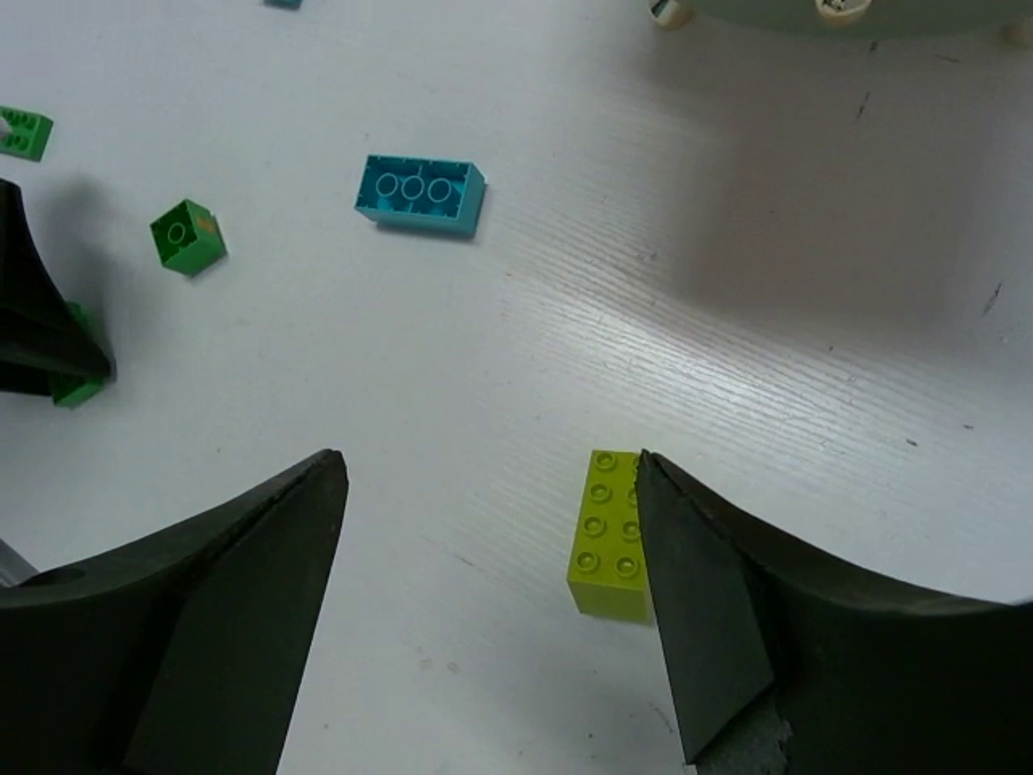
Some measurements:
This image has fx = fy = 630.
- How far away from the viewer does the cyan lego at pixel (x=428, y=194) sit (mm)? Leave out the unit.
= 329
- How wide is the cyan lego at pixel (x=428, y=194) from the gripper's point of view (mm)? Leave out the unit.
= 36
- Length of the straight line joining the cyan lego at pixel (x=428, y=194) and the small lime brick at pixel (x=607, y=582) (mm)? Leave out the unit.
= 212
